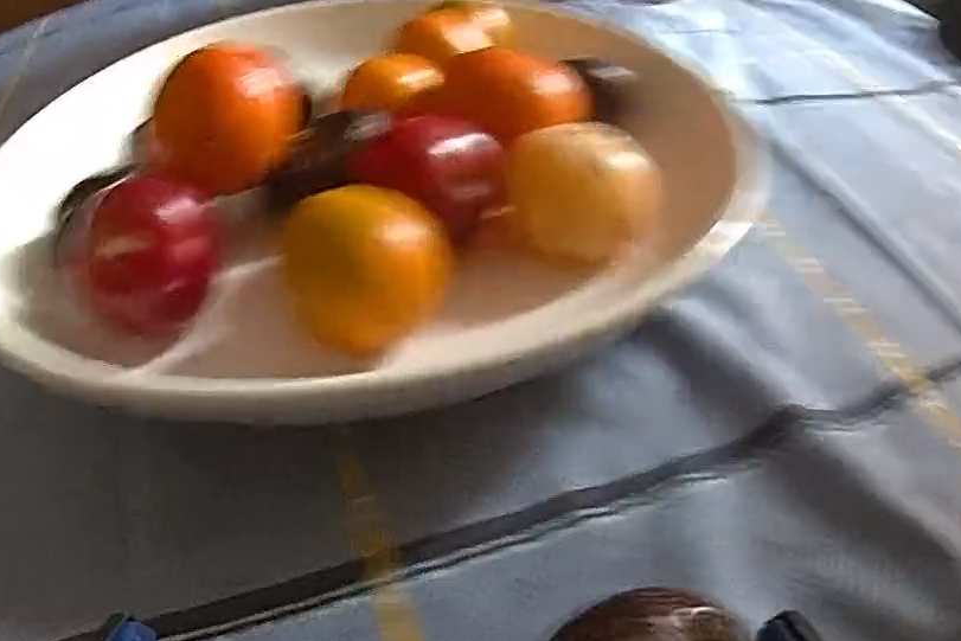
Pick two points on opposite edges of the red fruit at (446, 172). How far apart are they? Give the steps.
Real span ≈ 3.7 cm
Edges: (380, 133), (499, 204)
Apparent span = √((499 - 380)² + (204 - 133)²) = 139 px
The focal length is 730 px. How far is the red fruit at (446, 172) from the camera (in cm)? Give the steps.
Distance from the camera = focal length · real span / apparent span = 730 · 3.7 / 139 = 19.4 cm
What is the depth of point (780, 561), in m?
0.14
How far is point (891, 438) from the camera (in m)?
0.16
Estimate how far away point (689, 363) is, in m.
0.18
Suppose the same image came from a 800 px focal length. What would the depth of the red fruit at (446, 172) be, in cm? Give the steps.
Distance from the camera = focal length · real span / apparent span = 800 · 3.7 / 139 = 21.3 cm
